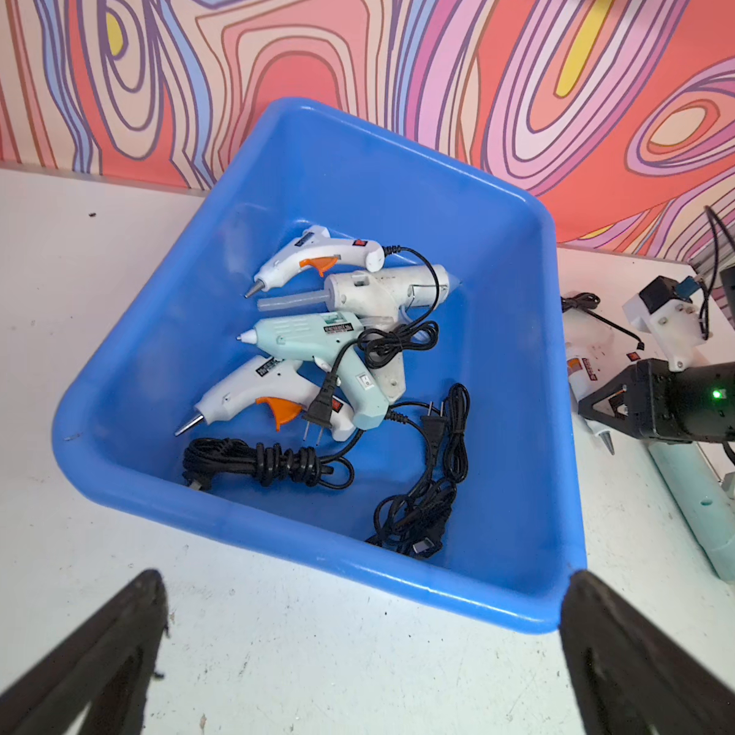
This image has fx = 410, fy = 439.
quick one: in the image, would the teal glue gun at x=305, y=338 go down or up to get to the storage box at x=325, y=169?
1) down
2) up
2

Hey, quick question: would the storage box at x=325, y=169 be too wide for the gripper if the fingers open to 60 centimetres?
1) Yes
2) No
2

